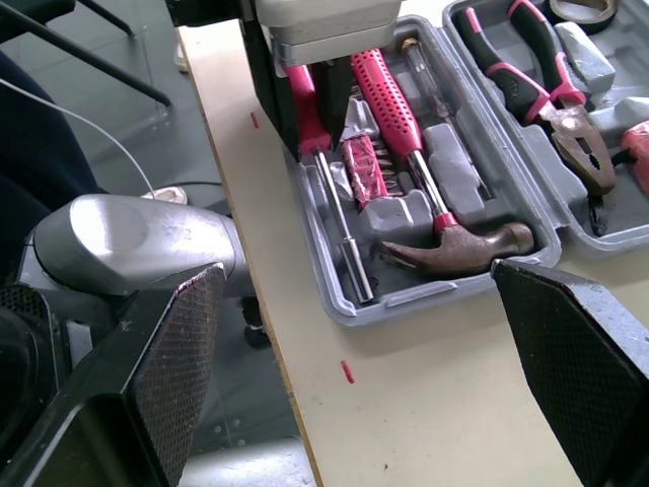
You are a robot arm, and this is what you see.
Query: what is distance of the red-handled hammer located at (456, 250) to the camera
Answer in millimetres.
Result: 198 millimetres
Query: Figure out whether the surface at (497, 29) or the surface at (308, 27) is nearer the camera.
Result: the surface at (308, 27)
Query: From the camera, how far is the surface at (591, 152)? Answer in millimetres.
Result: 216 millimetres
